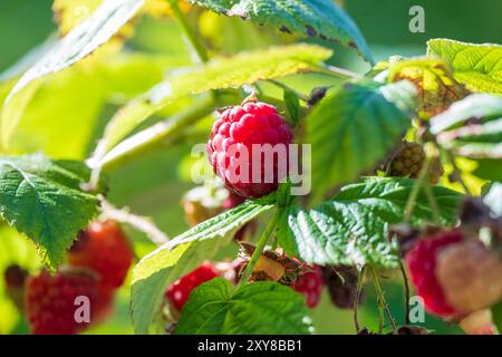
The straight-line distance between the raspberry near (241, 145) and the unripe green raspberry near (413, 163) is 40 mm.
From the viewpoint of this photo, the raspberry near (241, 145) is 354 mm away.
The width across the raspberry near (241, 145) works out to 18 mm.
